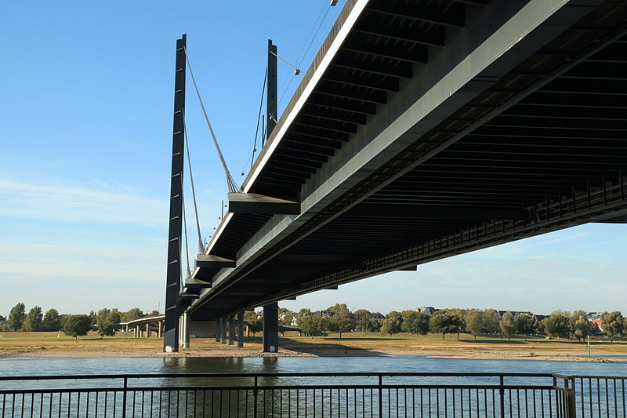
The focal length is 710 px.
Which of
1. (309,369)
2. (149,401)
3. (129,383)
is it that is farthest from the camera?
(309,369)

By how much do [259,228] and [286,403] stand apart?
9729mm

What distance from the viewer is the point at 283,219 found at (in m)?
27.1

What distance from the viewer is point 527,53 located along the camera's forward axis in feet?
29.6

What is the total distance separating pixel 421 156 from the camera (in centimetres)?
1560

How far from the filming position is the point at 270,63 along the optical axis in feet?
148

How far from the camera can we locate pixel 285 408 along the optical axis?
3416 cm

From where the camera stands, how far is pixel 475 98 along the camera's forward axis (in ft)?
37.4

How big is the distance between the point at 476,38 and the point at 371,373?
6.29 m

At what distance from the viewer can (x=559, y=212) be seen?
73.2ft

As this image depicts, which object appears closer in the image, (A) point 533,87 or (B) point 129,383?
(A) point 533,87

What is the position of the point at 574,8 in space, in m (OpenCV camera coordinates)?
(2.79, -2.14, 7.62)

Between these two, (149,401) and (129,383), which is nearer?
(149,401)

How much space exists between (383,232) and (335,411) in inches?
319

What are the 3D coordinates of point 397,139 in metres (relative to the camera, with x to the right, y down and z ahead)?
(1.64, -1.34, 13.88)

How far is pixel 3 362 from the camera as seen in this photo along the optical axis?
7962cm

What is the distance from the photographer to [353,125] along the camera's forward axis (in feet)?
55.2

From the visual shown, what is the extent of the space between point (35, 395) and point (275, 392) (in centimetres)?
1380

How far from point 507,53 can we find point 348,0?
333cm

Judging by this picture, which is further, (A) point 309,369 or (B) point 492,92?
(A) point 309,369

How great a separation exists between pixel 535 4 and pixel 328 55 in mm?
4960

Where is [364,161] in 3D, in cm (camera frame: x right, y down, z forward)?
(114, -108, 1616)

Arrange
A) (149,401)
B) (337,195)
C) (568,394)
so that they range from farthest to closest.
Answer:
(149,401), (337,195), (568,394)
